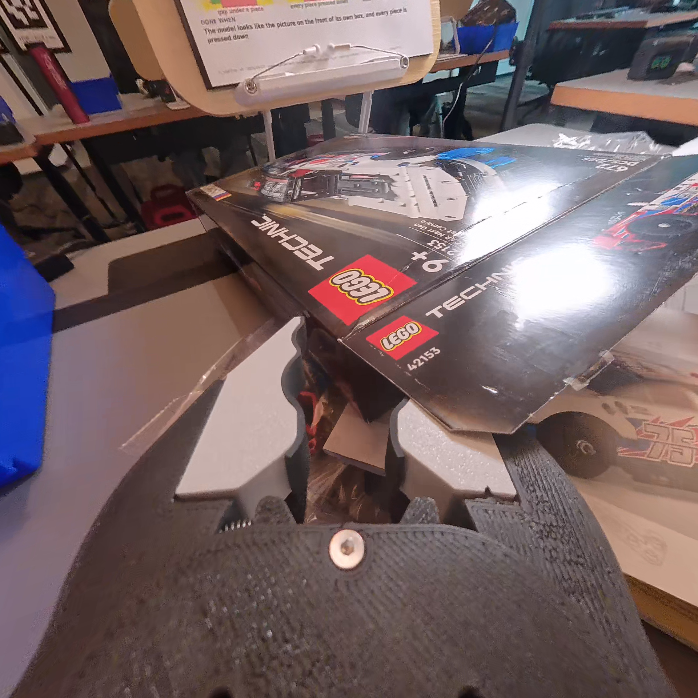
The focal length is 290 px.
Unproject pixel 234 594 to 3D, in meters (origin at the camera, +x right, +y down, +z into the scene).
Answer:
(-0.018, 0.038, 0.045)

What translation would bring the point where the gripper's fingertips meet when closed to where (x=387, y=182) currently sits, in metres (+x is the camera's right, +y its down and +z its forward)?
(0.032, -0.124, 0.090)

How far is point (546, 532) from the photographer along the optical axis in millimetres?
56

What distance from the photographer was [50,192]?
269.3cm

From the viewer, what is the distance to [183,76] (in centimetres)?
29.9

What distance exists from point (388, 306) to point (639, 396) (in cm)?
15.7

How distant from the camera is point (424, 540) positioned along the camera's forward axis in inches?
2.02

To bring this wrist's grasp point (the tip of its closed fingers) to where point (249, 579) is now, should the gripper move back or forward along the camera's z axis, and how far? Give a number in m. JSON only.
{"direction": "back", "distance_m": 0.106}

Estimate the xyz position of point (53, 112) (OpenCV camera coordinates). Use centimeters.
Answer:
(-138.0, -110.6, 136.8)

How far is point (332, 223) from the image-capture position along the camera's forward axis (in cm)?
20.1

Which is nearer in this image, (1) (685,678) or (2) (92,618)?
(2) (92,618)

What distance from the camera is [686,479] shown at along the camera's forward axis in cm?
13.2

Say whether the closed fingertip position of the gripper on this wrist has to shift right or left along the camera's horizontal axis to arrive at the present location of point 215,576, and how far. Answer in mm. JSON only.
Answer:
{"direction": "left", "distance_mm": 21}

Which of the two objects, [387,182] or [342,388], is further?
[387,182]

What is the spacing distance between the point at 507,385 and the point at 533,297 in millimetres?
47

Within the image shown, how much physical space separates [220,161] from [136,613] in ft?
7.621

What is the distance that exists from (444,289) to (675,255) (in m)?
0.090

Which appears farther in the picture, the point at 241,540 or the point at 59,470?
the point at 59,470

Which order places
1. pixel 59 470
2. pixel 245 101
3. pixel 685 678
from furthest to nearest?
pixel 245 101, pixel 59 470, pixel 685 678

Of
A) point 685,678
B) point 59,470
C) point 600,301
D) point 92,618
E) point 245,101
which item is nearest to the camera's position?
point 92,618

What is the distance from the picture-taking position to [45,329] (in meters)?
0.303

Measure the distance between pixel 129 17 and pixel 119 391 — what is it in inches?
60.78

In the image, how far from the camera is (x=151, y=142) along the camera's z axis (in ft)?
4.105

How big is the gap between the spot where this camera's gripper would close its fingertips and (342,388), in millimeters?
37

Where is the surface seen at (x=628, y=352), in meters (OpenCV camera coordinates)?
(0.177, 0.002, 0.186)

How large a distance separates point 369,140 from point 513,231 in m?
0.298

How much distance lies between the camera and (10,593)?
0.166 m
